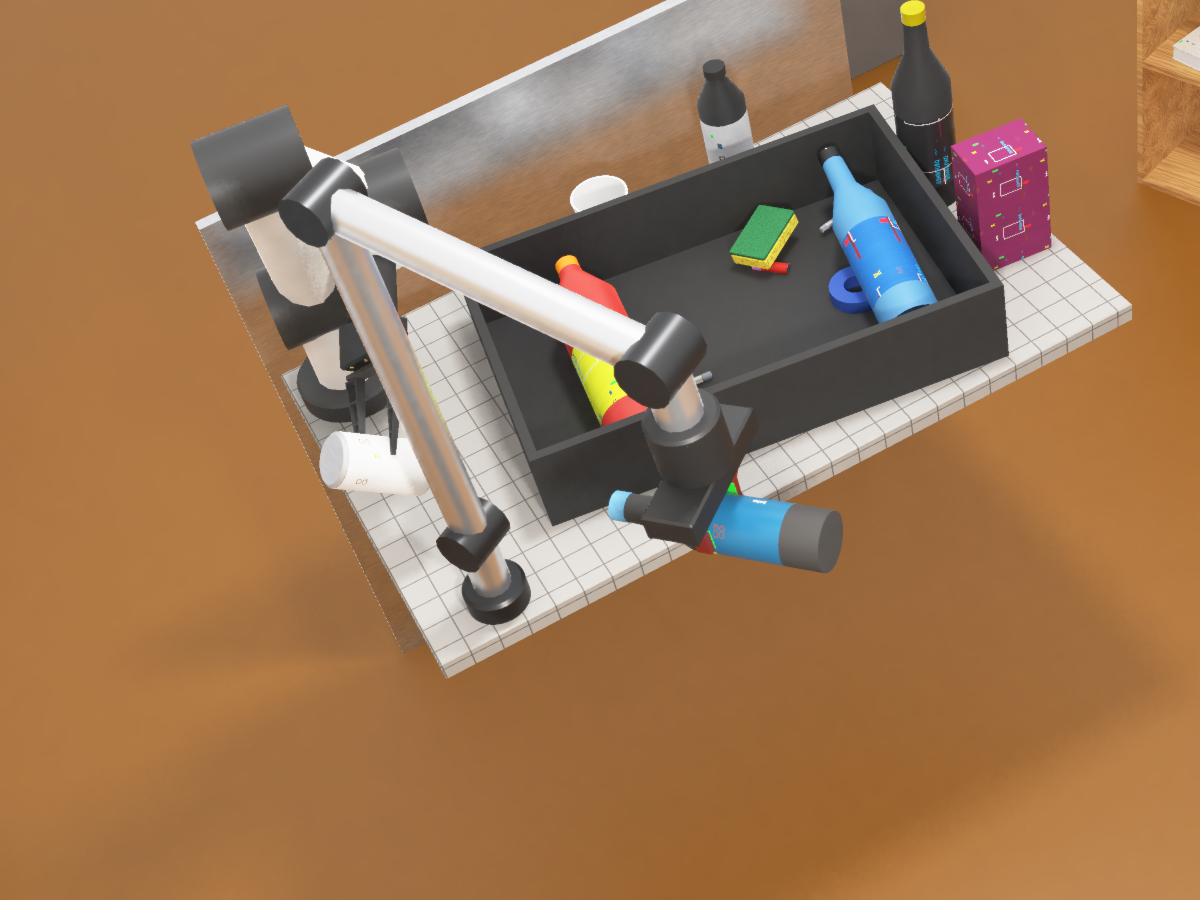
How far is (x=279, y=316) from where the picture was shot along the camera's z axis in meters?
2.368

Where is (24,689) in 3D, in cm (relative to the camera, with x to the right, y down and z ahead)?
(-101.9, 42.4, 335.6)

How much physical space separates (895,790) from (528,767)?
0.583 meters

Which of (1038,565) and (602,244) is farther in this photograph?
(1038,565)

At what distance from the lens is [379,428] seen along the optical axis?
2.481 metres

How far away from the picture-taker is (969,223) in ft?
7.903

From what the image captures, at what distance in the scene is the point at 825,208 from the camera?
2.582m

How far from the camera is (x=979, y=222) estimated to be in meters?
2.371

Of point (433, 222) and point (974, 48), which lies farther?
point (974, 48)

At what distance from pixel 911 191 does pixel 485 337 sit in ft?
1.917

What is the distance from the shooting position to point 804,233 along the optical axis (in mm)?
2557

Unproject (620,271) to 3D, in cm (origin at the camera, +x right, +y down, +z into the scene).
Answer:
(2.8, -24.3, 257.6)

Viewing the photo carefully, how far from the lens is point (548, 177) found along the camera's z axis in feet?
8.977

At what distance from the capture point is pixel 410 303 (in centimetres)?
276.7

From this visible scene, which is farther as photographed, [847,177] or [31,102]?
[31,102]

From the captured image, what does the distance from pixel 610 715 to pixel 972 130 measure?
1515mm

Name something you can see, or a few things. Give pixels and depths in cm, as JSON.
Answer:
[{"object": "box", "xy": [1003, 193], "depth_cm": 235.1}, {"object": "bottle", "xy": [874, 244], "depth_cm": 237.4}]

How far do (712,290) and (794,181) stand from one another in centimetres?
19.2
